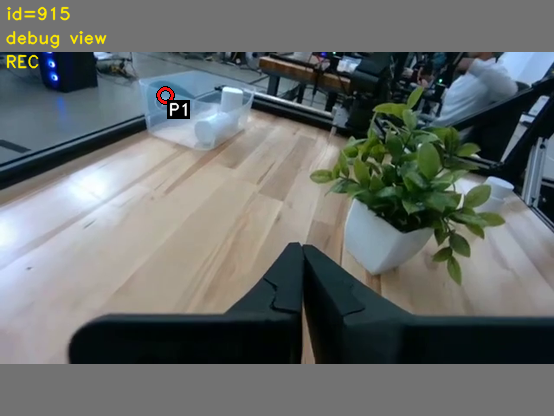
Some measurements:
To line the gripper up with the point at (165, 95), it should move 7.6 in to the left and 3.0 in up.
